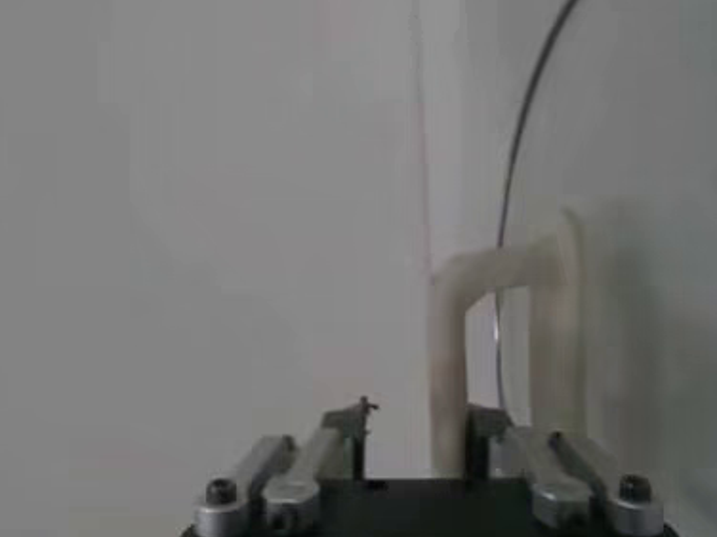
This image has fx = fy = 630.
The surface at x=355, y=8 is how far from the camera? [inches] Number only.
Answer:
19.7
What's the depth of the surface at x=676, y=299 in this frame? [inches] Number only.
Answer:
7.1
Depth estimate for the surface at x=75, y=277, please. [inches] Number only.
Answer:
18.6
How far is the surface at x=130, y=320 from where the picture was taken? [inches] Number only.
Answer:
18.9
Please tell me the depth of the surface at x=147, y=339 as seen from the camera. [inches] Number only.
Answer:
19.0
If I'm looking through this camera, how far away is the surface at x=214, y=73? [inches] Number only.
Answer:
19.1
